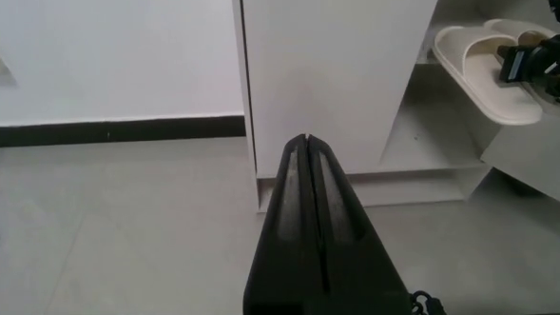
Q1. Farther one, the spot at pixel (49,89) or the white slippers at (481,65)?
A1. The spot at pixel (49,89).

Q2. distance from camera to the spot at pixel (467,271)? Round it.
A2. 58 centimetres.

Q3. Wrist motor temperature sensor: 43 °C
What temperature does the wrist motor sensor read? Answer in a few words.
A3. 43 °C

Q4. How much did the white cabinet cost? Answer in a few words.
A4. Can't tell from the photo

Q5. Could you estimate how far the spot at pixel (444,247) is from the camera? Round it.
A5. 61 centimetres.

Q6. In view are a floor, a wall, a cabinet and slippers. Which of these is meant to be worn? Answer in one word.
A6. Slippers

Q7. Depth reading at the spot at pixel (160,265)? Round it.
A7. 57 centimetres.

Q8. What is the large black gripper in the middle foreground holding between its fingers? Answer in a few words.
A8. Nothing, it's empty

